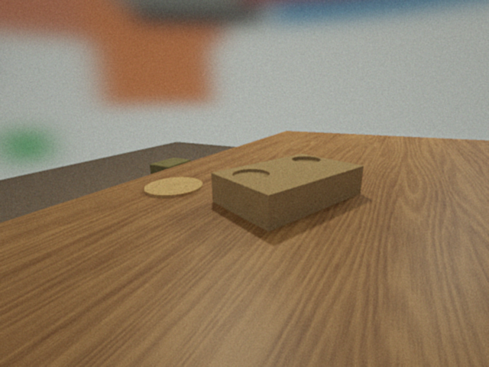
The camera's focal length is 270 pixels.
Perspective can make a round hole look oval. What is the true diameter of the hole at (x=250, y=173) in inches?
~2 in
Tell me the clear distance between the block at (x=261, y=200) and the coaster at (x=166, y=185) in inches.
~2 in
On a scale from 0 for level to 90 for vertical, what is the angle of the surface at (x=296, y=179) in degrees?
~0°
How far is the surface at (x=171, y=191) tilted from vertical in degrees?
~89°
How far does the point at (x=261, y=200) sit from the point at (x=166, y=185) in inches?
~8 in
